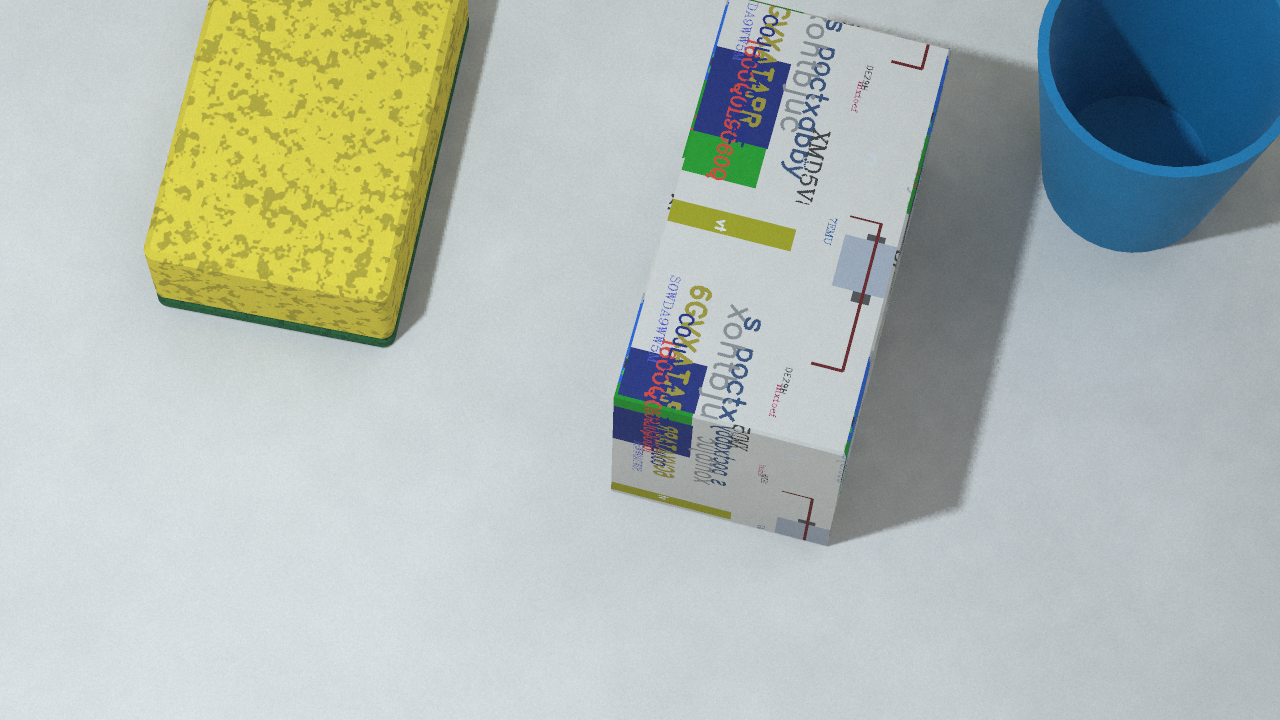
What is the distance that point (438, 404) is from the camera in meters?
1.00

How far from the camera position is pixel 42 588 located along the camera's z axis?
3.221ft

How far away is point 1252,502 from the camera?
996mm

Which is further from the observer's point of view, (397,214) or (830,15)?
(830,15)

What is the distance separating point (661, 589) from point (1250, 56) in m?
0.22

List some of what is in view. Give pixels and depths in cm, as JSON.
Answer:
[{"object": "box", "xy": [775, 269], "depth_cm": 93.4}]

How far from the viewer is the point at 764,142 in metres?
0.95

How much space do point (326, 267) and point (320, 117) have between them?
45 mm

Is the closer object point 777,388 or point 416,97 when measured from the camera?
point 777,388

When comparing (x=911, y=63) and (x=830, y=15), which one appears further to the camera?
(x=830, y=15)

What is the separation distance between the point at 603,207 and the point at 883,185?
110mm

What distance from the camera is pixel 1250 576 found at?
3.244 feet

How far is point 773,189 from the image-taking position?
94.2 centimetres

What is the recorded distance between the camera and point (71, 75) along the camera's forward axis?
1036 millimetres

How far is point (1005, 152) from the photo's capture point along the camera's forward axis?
3.386ft

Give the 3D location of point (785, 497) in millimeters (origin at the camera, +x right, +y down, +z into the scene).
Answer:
(39, 37, 960)

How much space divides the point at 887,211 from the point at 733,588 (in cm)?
11.8

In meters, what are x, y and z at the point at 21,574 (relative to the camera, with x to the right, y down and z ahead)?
(-0.170, 0.059, 0.983)
